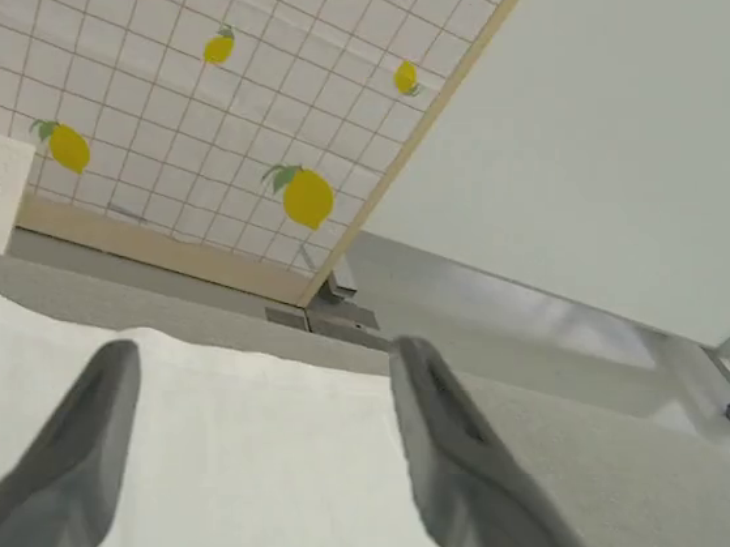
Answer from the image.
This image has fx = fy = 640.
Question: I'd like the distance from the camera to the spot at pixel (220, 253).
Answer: 95.0 centimeters.

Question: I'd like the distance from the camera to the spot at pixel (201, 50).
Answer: 75.2 centimeters.

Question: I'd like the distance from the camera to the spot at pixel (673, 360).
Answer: 173.3 centimeters.

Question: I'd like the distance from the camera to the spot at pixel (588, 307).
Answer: 153.7 centimeters.

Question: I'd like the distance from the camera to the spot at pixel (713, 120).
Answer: 124.9 centimeters.

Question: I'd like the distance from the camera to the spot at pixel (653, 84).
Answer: 116.9 centimeters.

